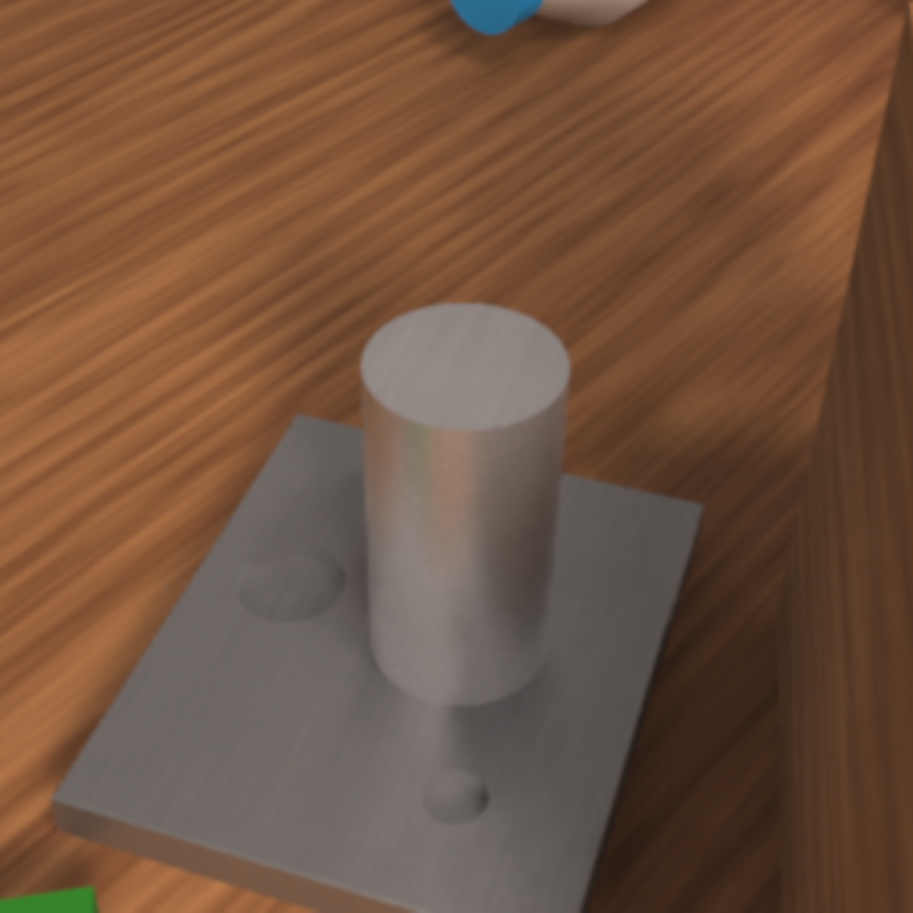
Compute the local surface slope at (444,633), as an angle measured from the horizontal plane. 90 degrees.
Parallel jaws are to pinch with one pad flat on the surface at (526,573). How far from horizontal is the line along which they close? 0 degrees.
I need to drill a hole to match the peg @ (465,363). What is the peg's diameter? 35 millimetres.
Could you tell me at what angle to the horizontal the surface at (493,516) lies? 90 degrees.
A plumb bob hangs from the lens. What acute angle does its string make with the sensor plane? 41 degrees.
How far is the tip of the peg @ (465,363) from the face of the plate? 67 millimetres.
